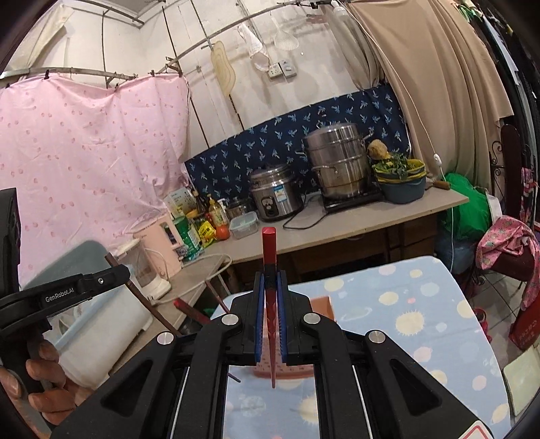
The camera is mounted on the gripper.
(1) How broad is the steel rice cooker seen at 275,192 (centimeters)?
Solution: 20.7
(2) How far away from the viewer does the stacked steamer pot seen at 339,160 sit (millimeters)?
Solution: 809
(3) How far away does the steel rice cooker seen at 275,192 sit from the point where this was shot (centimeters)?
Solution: 100.4
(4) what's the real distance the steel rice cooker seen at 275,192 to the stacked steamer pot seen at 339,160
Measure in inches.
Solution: 13.6
